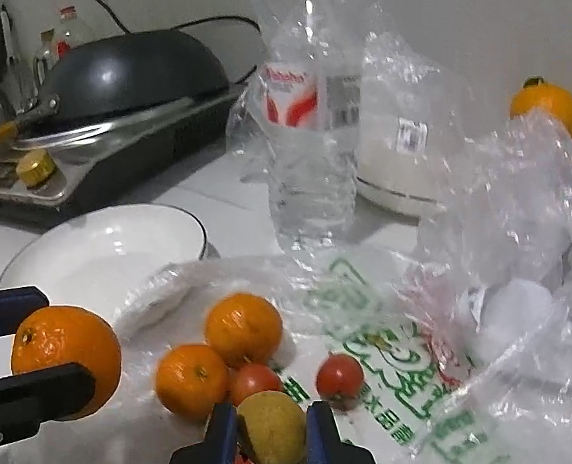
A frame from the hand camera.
Weighing point (204, 245) against point (96, 74) for camera distance, the nearer is point (204, 245).
In camera coordinates, point (21, 296) has a depth of 0.132 m.
The range from the camera to point (409, 134) is 0.367 m.
Point (550, 28) sits 0.422 m from the camera.
Point (314, 179) is at a depth of 0.300 m.
The distance between the camera and point (88, 424) comes out to 0.191 m.
